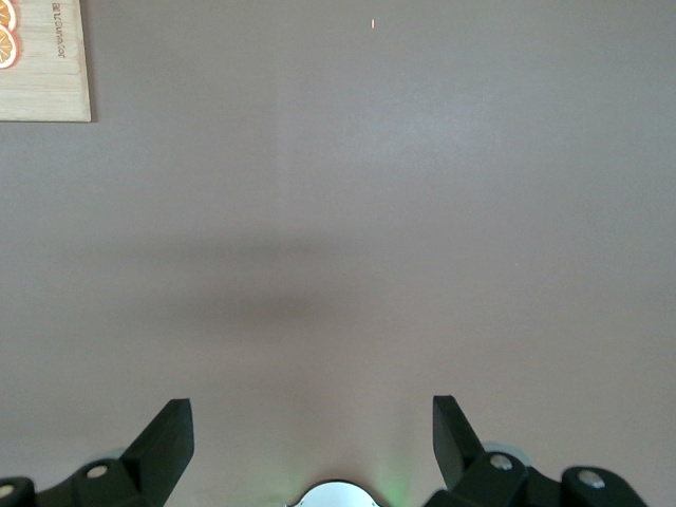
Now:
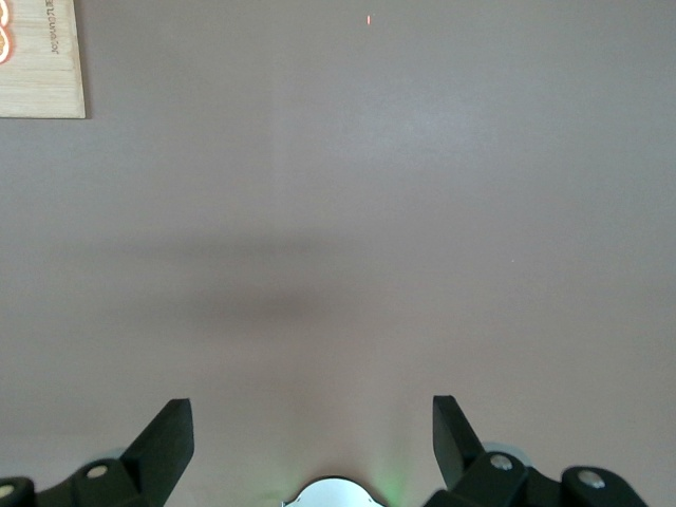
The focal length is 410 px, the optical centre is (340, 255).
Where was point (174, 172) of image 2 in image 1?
[179, 175]
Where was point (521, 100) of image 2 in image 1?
[525, 104]
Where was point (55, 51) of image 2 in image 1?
[62, 55]
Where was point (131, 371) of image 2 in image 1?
[135, 373]
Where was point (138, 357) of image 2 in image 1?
[142, 359]
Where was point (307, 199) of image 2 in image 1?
[311, 202]
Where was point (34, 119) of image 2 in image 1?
[40, 123]
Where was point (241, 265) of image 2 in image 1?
[245, 268]
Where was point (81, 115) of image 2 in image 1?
[87, 119]
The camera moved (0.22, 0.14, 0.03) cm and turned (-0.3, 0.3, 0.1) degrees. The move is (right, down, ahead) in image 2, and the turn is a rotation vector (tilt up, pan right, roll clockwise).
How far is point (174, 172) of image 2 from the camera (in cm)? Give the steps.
In image 1: (179, 175)
Lens distortion: small
Corrected for the turn = (179, 175) rotated by (0.3, -0.3, -0.1) degrees = (176, 173)
Shift in x = 176 - 174 = 2 px, too small to triangulate
Depth ≈ 61.7 cm
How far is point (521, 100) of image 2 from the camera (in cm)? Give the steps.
In image 1: (525, 104)
Lens distortion: small
Corrected for the turn = (525, 104) rotated by (0.3, -0.3, -0.1) degrees = (523, 102)
Shift in x = 523 - 521 = 2 px, too small to triangulate
Depth ≈ 58.7 cm
